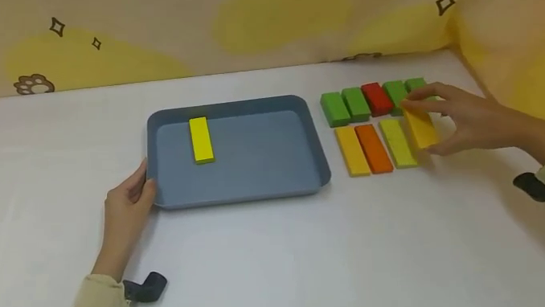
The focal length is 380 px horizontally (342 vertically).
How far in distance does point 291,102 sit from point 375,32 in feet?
0.626

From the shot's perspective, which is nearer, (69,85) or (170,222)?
(170,222)

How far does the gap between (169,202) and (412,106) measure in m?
0.394

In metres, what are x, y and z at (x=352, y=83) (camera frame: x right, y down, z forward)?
(0.139, -0.138, 0.697)

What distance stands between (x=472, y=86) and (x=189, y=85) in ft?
1.648

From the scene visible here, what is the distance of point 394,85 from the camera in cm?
69.4

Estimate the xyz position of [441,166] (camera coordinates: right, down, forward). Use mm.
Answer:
(252, 17, 653)

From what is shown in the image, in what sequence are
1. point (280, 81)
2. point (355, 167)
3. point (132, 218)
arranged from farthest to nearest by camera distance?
1. point (280, 81)
2. point (355, 167)
3. point (132, 218)

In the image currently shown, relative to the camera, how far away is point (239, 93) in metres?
0.694

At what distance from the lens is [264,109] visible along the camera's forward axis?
68.0 cm

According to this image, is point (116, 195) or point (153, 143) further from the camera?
point (153, 143)

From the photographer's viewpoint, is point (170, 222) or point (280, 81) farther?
point (280, 81)

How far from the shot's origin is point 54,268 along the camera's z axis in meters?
0.542

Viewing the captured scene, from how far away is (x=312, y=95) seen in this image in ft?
2.227

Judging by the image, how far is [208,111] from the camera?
0.660 metres

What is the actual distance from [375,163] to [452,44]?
0.948ft

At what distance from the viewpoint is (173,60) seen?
0.663 m

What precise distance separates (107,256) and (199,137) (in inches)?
9.83

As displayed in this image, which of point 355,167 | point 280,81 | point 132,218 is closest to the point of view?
point 132,218

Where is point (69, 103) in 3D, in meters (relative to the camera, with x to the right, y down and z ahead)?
(-0.387, -0.101, 0.669)

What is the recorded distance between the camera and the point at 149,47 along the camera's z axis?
2.039 ft

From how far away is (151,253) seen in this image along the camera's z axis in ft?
1.798

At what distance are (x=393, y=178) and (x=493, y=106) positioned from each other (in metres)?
0.178
